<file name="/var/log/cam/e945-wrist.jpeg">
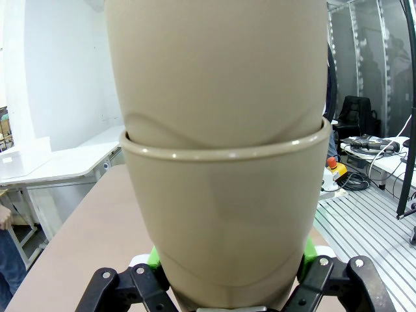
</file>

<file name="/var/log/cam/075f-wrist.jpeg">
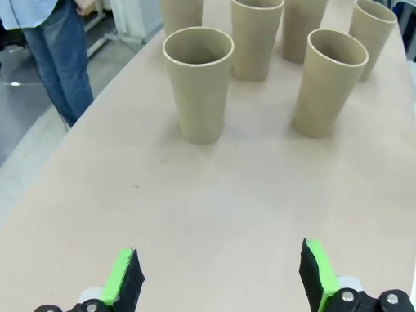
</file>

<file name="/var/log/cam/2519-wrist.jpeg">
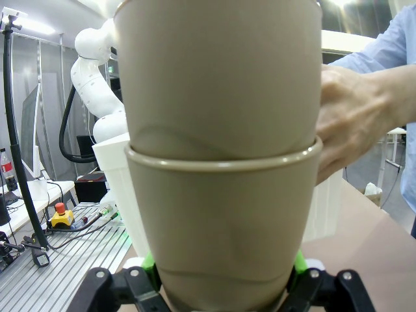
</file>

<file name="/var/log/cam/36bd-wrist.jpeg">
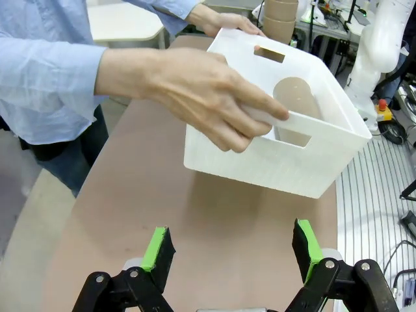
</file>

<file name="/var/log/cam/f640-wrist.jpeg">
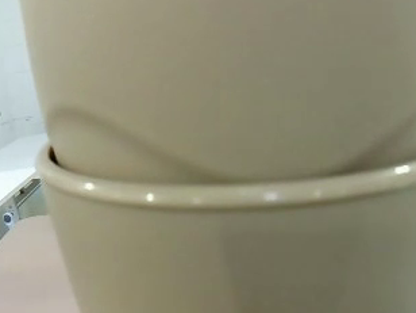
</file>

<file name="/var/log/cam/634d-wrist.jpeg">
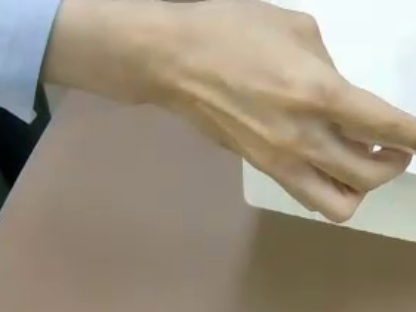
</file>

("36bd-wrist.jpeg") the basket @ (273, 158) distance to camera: 32 centimeters.
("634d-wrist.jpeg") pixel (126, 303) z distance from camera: 49 centimeters.
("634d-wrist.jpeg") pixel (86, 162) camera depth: 60 centimeters.
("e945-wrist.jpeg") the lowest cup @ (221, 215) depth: 7 centimeters.
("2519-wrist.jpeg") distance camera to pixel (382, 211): 47 centimeters.
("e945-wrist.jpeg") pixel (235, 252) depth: 7 centimeters.
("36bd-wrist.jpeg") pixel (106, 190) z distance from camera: 51 centimeters.
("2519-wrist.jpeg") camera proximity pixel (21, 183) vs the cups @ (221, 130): The cups @ (221, 130).
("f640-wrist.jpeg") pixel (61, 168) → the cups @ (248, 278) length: 3 centimeters.
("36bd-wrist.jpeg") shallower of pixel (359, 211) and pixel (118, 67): Pixel (118, 67).
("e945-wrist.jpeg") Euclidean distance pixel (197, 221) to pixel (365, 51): 346 centimeters.
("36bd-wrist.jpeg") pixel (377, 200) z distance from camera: 63 centimeters.
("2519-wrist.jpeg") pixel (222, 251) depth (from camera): 7 centimeters.
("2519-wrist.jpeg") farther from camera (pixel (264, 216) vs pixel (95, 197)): Pixel (95, 197).
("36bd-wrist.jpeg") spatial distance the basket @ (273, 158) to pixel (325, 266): 25 centimeters.
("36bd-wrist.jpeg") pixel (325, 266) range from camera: 9 centimeters.
